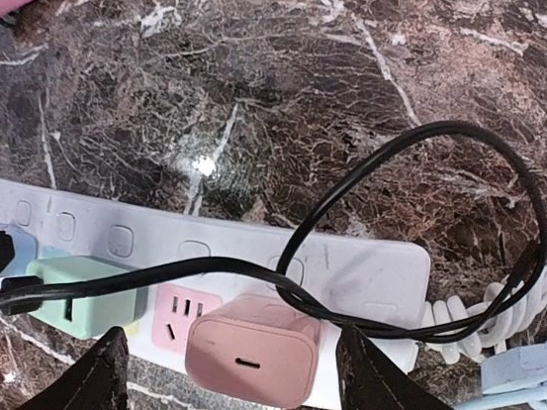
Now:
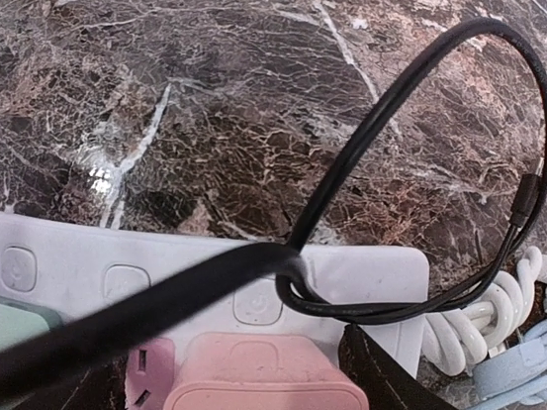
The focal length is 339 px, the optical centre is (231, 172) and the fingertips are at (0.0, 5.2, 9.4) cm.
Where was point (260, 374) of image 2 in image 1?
[252, 318]
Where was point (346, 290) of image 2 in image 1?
[351, 274]
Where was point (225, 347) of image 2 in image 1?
[250, 301]
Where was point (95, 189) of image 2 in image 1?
[180, 187]
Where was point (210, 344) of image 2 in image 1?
[242, 299]
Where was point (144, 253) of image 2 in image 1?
[207, 233]
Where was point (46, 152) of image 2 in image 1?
[143, 157]
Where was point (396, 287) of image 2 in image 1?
[396, 277]
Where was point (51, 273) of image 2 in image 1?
[143, 245]
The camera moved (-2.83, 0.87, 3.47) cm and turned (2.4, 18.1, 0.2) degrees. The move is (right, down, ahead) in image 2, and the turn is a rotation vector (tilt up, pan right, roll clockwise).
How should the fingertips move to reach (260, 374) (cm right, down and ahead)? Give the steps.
Match in image 1: (252, 318)
Lens distortion: large, but it mostly cancels out here
Without the rotation = (252, 318) rotated by (-2.4, -18.1, -0.2) degrees = (143, 340)
Parallax in x = 143 - 260 = -117 px
Pixels from centre = 143 - 231 = -88 px
Depth = (focal length · move right - pixels from centre · move ahead) / parallax = (339 · (-2.83) - (-88) · 3.47) / (-117) = (-959.37 - (-305.36)) / (-117) = -654.01 / (-117) = 5.6 cm
Right of the camera ≈ 0.5 cm
Down from the camera ≈ 3.8 cm
Offset = (right, down, depth) - fingertips = (0.5, 3.8, 5.6) - (0.0, 5.2, 9.4) = (0.5, -1.4, -3.8) cm
Between the fingers? no
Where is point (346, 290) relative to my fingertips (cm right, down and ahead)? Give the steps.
Match in image 1: (351, 274)
Lens distortion: large, but it mostly cancels out here
Without the rotation = (351, 274) rotated by (-2.4, -18.1, -0.2) degrees = (240, 283)
Parallax in x = 240 - 346 = -106 px
Pixels from centre = 240 - 231 = 9 px
Depth = (focal length · move right - pixels from centre · move ahead) / parallax = (339 · (-2.83) - 9 · 3.47) / (-106) = (-959.37 - 31.23) / (-106) = -990.6 / (-106) = 9.3 cm
Right of the camera ≈ 3.4 cm
Down from the camera ≈ 3.5 cm
Offset = (right, down, depth) - fingertips = (3.4, 3.5, 9.3) - (0.0, 5.2, 9.4) = (3.4, -1.7, -0.1) cm
Between the fingers? maybe
